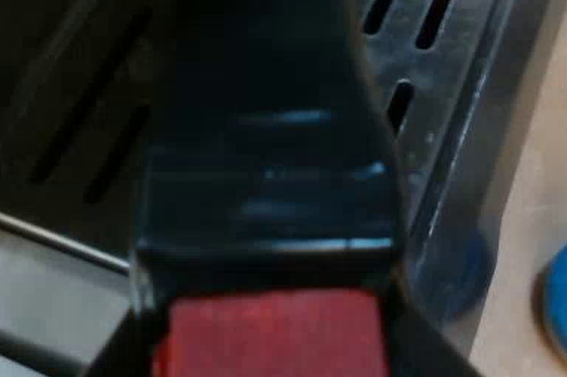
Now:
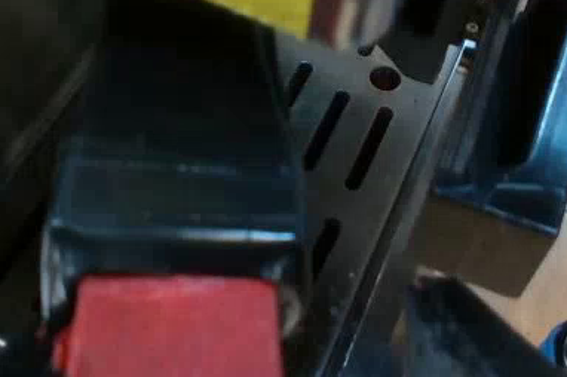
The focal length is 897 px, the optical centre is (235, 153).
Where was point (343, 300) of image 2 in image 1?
[423, 167]
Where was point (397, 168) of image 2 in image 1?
[472, 23]
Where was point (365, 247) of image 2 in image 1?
[443, 108]
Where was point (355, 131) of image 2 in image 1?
out of view
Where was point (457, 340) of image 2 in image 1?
on the gripper
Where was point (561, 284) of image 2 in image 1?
out of view
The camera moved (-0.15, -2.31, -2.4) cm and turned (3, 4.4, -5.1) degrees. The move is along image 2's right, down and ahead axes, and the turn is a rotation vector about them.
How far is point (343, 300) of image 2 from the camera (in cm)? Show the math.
Same point in image 1: (423, 167)
Lens distortion: small
With the camera's turn undone = (423, 167) rotated by (-3, -4.4, 5.1) degrees = (349, 227)
Disparity in y = 227 - 300 = -73 px
Pixels from centre = 227 - 153 = 74 px
Depth = (focal length · move down - pixels from centre · move ahead) / disparity = (897 · (-2.31) - 74 · (-2.4)) / (-73) = (-2072.07 - (-177.6)) / (-73) = -1894.47 / (-73) = 26.0 cm
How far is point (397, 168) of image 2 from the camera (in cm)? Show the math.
Same point in image 1: (472, 23)
Lens distortion: small
With the camera's turn undone = (472, 23) rotated by (-3, -4.4, 5.1) degrees = (407, 90)
Disparity in y = 90 - 168 = -78 px
Pixels from centre = 90 - 153 = -63 px
Depth = (focal length · move down - pixels from centre · move ahead) / disparity = (897 · (-2.31) - (-63) · (-2.4)) / (-78) = (-2072.07 - 151.2) / (-78) = -2223.27 / (-78) = 28.5 cm
